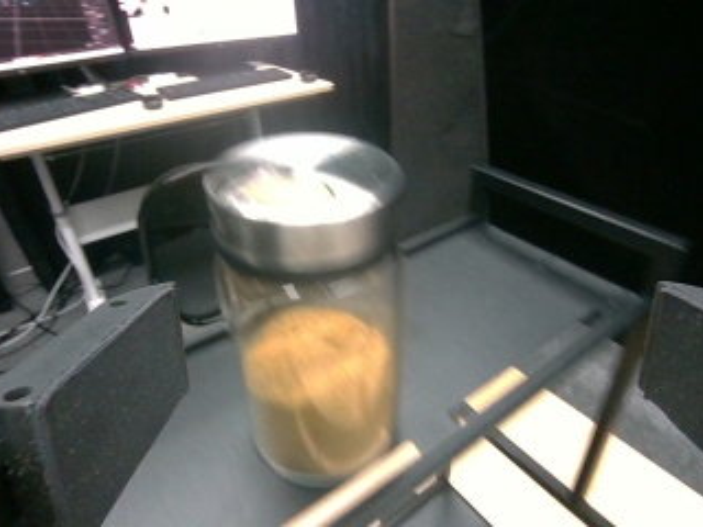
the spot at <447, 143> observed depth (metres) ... 1.32
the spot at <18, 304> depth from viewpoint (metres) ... 1.86
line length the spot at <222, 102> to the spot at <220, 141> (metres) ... 0.55
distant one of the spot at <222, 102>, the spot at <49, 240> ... spot at <49, 240>
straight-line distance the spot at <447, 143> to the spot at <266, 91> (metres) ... 0.66
